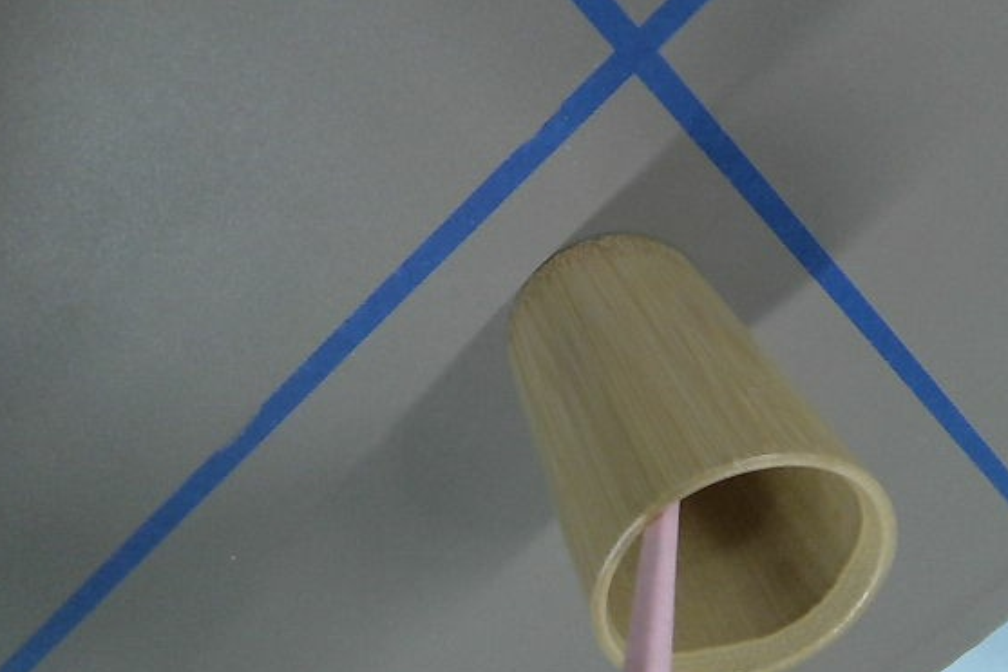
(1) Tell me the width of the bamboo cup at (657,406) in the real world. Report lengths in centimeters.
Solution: 7.1 centimeters
